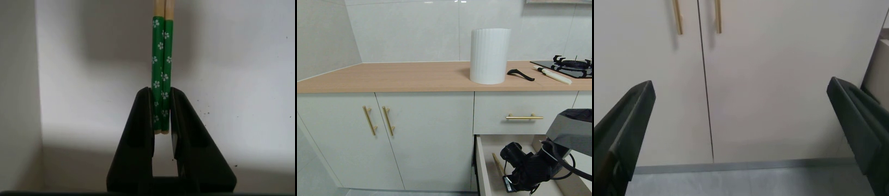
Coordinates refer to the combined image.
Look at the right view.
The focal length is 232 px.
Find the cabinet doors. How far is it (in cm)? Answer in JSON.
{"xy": [783, 51], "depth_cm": 53.5}
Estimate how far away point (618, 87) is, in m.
0.565
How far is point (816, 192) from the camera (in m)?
0.751
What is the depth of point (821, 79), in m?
0.587
